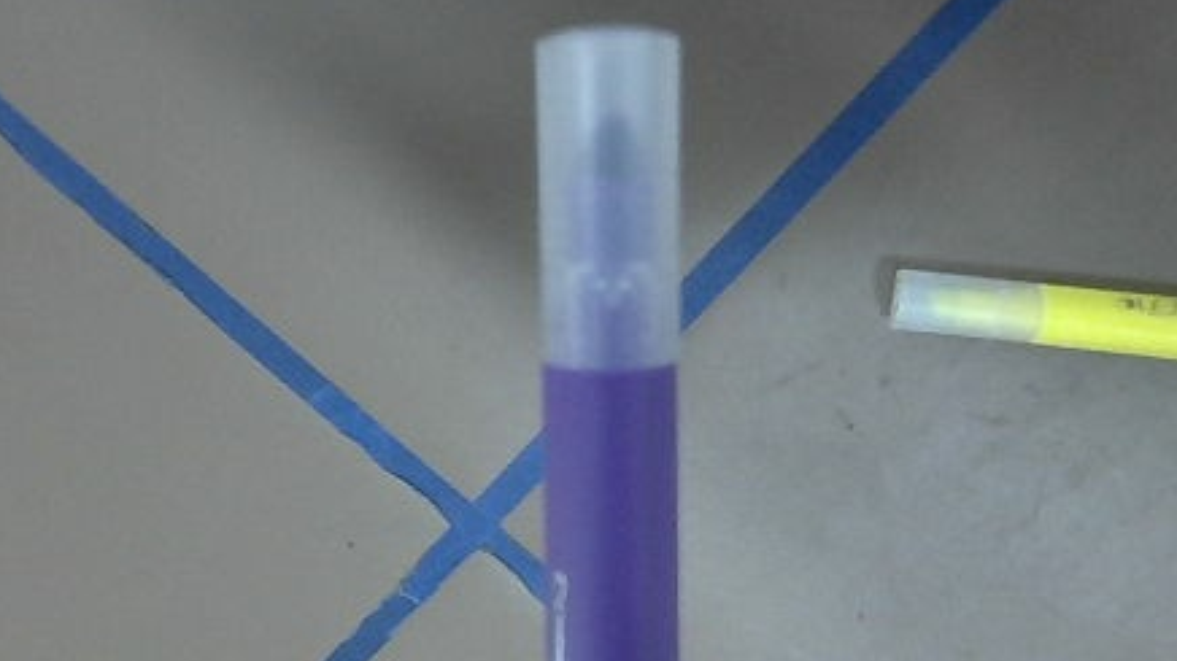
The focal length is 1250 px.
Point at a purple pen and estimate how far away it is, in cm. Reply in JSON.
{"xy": [606, 79], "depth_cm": 13.1}
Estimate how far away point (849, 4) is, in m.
0.309
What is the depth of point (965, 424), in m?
0.336
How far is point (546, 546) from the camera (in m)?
0.144
